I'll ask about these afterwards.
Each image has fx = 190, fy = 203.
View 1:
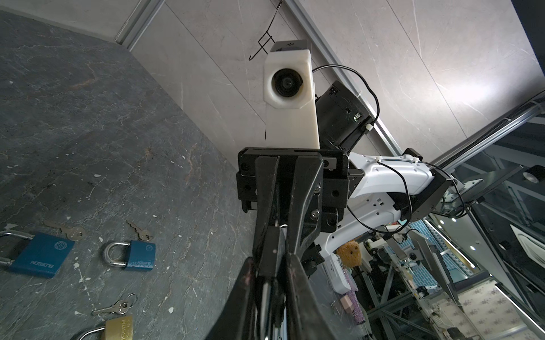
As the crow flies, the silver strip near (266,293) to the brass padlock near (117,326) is 26cm.
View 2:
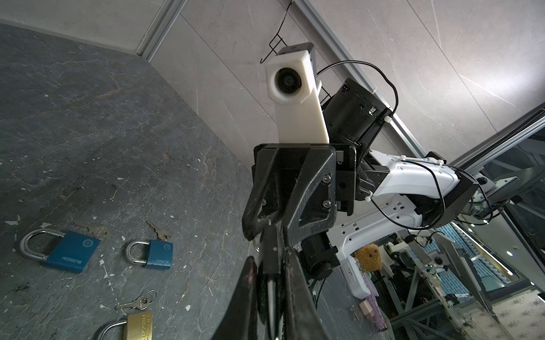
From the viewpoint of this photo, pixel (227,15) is 62cm away.
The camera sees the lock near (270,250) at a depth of 9cm.
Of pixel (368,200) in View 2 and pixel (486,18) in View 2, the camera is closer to pixel (368,200) in View 2.
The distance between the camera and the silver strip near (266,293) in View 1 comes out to 7cm.
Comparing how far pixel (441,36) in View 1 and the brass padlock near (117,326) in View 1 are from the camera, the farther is pixel (441,36) in View 1.
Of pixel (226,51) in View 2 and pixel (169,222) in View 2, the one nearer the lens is pixel (169,222) in View 2.
